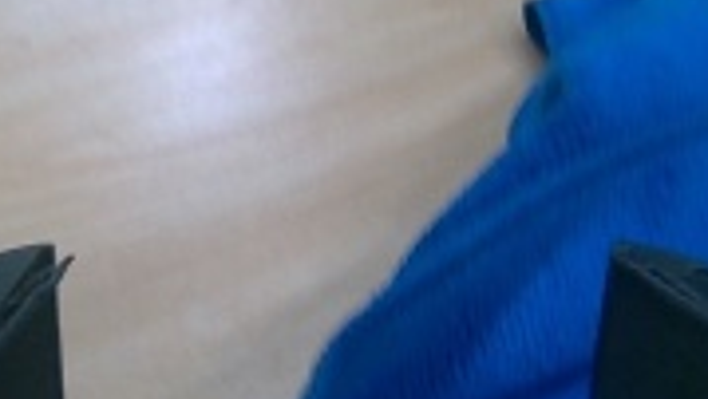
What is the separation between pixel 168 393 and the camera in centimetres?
16.8

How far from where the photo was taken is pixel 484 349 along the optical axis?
163 mm

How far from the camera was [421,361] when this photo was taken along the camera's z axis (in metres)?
0.158

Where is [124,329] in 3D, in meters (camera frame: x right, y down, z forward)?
(-0.049, 0.028, 0.177)

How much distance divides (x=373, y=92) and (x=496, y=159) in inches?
1.95

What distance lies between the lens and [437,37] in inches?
10.61

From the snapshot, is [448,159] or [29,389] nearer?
[29,389]

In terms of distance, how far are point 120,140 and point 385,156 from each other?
0.226ft

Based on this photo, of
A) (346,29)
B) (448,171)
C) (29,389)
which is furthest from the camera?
(346,29)

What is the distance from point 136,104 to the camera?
0.753ft

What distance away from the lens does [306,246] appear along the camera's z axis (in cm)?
20.2

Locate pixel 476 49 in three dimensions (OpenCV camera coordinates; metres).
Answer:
(0.035, -0.045, 0.268)

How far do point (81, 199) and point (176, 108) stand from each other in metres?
0.042

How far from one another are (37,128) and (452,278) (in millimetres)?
120

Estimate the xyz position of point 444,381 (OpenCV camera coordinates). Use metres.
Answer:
(0.016, 0.034, 0.160)

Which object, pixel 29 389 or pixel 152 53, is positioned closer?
pixel 29 389

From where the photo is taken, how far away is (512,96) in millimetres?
254

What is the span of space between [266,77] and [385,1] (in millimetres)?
56

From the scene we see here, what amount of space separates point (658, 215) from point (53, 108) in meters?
0.150

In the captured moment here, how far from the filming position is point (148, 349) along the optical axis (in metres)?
0.175

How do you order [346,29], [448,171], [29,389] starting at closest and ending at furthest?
1. [29,389]
2. [448,171]
3. [346,29]

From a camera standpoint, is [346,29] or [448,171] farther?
[346,29]

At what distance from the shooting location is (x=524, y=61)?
26.7cm
